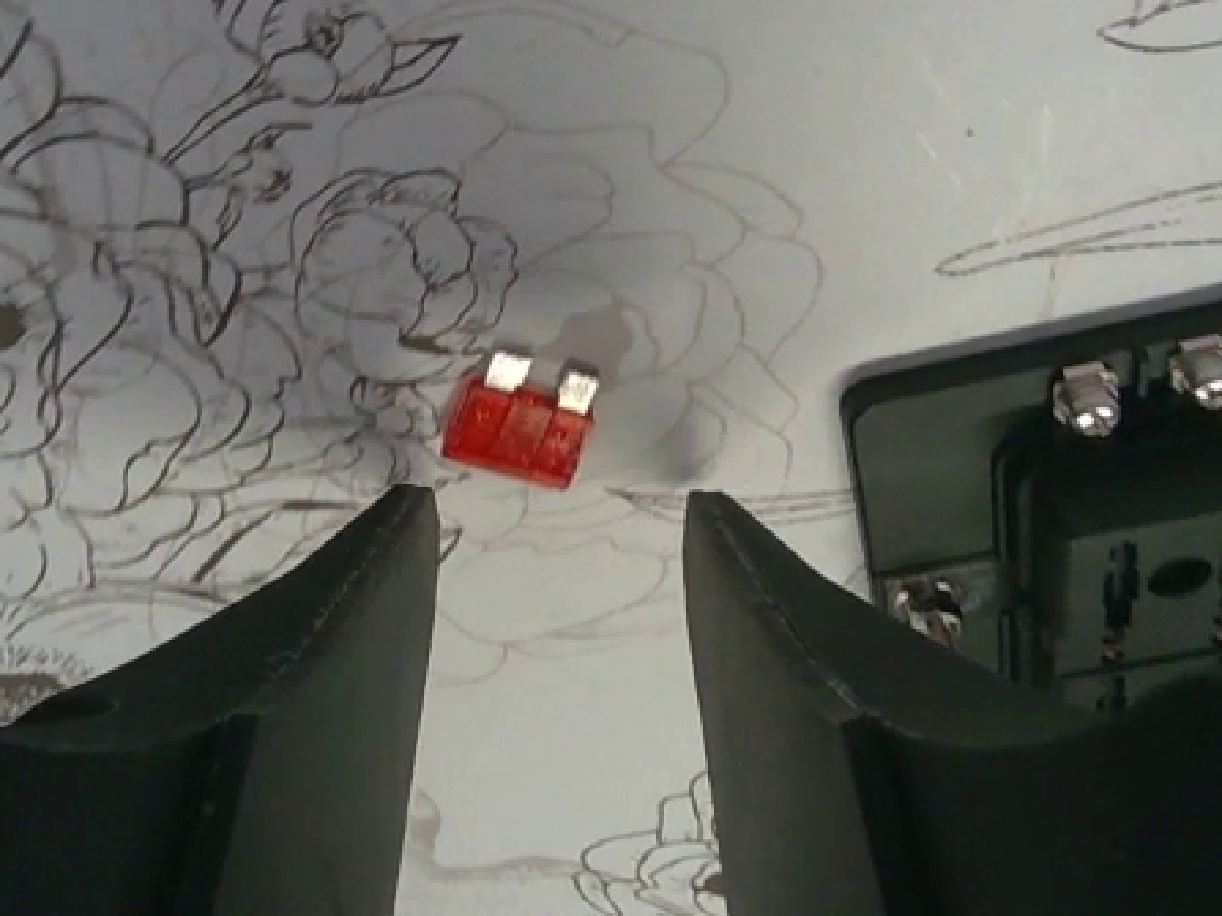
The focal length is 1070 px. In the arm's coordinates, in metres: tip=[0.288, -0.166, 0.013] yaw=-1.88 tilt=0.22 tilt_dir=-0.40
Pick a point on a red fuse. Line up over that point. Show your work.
Red fuse: pixel (515, 430)
Spot straight below the gripper: (522, 489)
Offset right in the image ≈ -0.001 m
Offset up in the image ≈ 0.010 m
Image right, in the arm's axes = (cos(yaw), sin(yaw)) = (cos(-1.88), sin(-1.88)) = (-0.304, -0.953)
Image up, in the arm's axes = (-sin(yaw), cos(yaw)) = (0.953, -0.304)
Move = offset right × image right + offset up × image up = -0.001 × (-0.304, -0.953) + 0.010 × (0.953, -0.304) = (0.010, -0.002) m
Target = tip + move = (0.288, -0.166) + (0.010, -0.002) = (0.298, -0.168) m
Distance to move = √(0.010² + (-0.002)²) = 0.010 m
Lined up already (within 0.02 m)? 0.010 < 0.02, so yes
